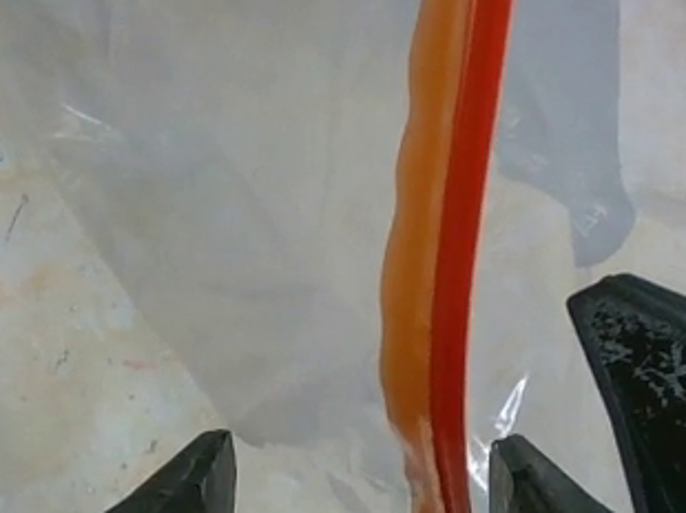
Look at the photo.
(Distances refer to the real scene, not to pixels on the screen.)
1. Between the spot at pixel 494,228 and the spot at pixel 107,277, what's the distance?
24.5 centimeters
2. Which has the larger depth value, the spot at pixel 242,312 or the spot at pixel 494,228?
the spot at pixel 494,228
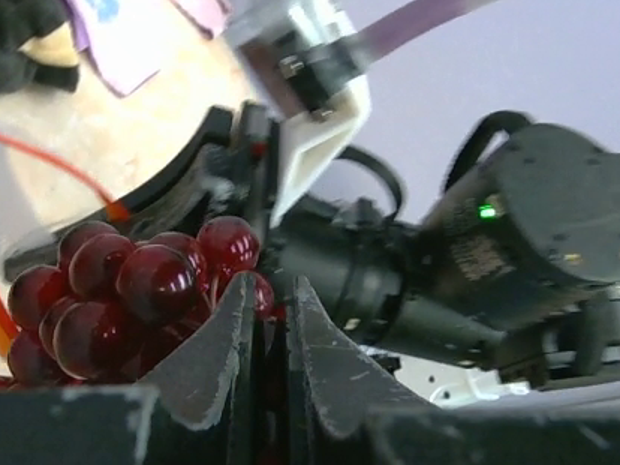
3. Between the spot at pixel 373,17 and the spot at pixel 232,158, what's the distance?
65.6 centimeters
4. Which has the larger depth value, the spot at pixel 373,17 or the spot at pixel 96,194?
the spot at pixel 373,17
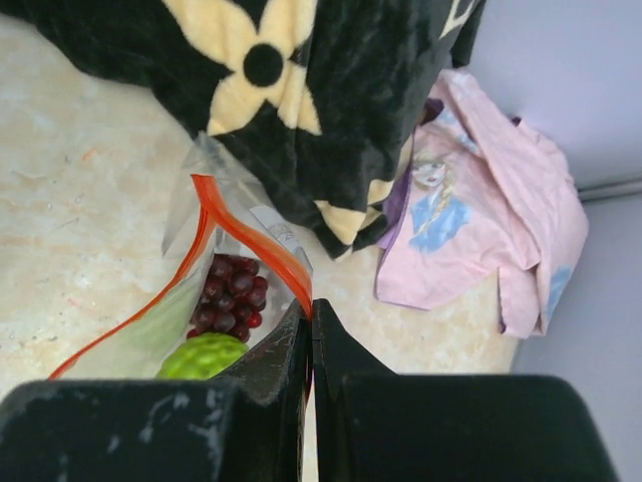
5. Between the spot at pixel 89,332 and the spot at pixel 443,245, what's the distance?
41.2 centimeters
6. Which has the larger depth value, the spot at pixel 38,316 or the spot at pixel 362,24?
the spot at pixel 38,316
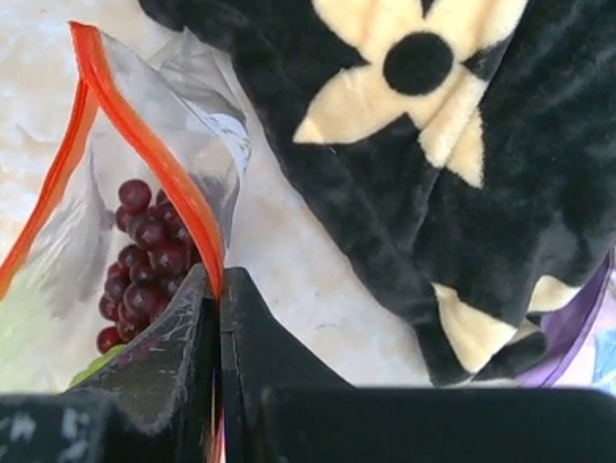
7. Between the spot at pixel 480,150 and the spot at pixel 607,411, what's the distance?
29.2 centimeters
